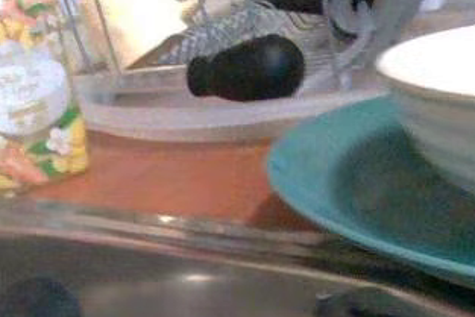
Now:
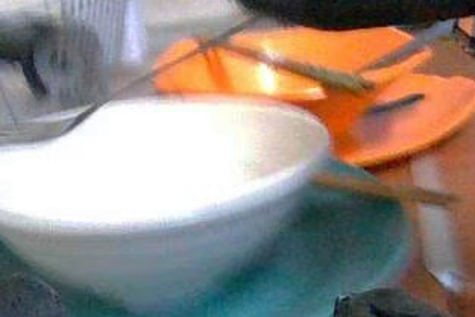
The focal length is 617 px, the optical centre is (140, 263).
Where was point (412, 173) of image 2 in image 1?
out of view
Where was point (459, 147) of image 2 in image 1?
out of view
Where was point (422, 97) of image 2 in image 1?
out of view
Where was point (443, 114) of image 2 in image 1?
out of view
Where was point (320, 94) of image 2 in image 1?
out of view
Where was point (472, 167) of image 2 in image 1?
out of view
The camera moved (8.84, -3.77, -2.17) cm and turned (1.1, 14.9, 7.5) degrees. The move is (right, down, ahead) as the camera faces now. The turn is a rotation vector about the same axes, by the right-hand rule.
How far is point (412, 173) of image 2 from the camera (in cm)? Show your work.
Match in image 1: out of view, so can't triangulate
Estimated depth ≈ 37.1 cm
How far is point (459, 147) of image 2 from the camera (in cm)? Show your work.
Match in image 1: out of view, so can't triangulate
Estimated depth ≈ 39.0 cm
